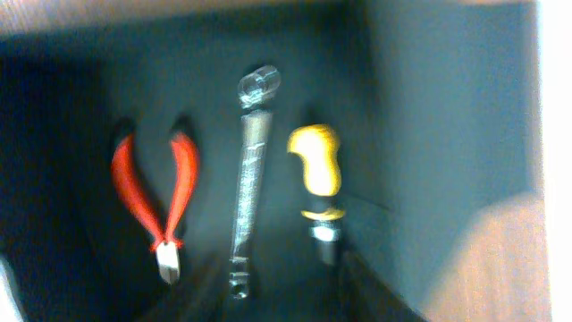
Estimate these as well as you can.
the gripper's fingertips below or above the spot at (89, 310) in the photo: above
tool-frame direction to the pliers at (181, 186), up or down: down
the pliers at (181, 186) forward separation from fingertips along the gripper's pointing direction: 10.1 cm
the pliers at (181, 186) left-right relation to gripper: left
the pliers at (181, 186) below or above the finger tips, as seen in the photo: above
